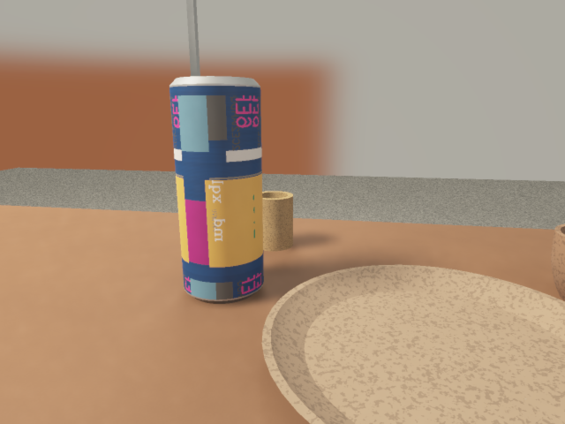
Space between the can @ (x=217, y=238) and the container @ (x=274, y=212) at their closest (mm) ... 49
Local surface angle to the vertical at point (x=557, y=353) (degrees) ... 90
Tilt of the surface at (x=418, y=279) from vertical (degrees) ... 60
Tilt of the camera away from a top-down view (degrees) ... 75
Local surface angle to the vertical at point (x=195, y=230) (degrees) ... 0
